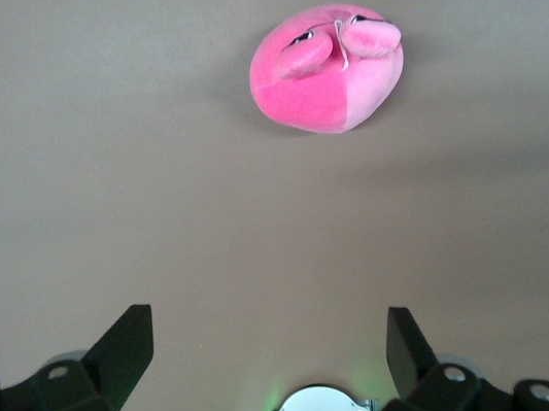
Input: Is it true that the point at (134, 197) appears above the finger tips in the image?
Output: yes
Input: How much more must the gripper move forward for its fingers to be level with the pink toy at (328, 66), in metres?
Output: 0.240 metres
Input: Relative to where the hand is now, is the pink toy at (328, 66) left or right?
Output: right
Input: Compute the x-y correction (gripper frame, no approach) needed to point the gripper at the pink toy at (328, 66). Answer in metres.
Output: 0.042 metres to the right, 0.154 metres up
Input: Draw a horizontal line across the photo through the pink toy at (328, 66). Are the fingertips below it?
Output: yes
